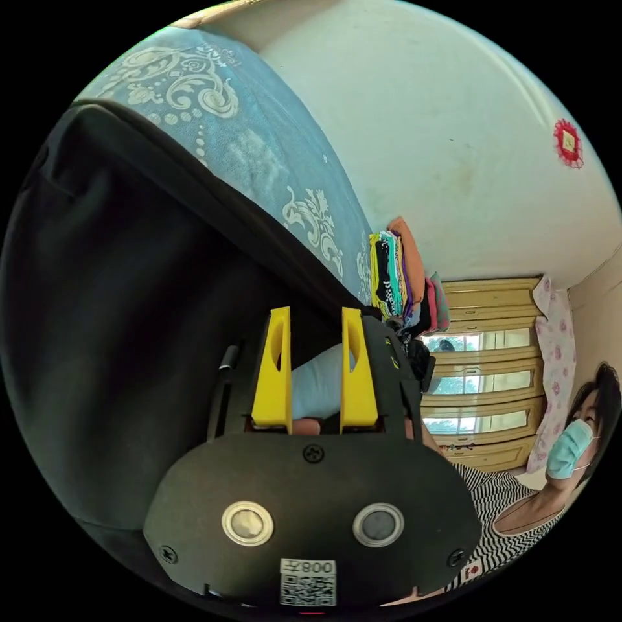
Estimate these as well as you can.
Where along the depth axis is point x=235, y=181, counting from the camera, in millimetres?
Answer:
181
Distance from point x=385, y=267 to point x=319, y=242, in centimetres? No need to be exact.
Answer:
58
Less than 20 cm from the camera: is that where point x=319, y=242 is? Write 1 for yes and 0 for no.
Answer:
0
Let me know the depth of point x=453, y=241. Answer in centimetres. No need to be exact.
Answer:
94
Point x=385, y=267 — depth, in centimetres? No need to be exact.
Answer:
84
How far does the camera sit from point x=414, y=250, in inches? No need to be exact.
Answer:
32
